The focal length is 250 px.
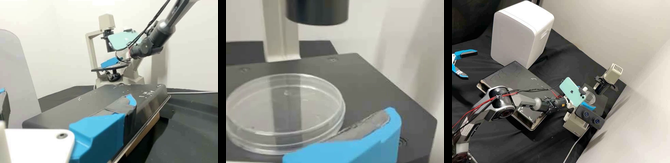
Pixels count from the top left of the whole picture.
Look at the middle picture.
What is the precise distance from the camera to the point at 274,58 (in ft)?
1.107

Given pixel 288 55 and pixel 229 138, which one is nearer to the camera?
pixel 229 138

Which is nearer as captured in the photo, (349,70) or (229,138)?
(229,138)

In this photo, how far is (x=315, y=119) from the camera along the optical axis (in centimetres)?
19.3

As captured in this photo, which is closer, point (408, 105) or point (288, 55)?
point (408, 105)

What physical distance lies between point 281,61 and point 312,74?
5.3cm

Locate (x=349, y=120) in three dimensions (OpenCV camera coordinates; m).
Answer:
(0.012, 0.032, 0.208)

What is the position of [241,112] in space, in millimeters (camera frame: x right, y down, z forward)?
(-68, 23, 197)

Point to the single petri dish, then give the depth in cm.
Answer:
(284,110), 20.4 cm

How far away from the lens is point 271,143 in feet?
0.576

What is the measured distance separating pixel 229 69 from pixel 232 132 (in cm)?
11.5

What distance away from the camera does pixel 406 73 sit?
1.308 feet

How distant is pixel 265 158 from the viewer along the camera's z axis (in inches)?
6.80

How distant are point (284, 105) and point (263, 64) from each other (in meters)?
0.105

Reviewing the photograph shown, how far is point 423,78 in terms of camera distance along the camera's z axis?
0.358m

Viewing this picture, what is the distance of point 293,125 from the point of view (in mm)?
186

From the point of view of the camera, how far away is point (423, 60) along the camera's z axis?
1.159 feet
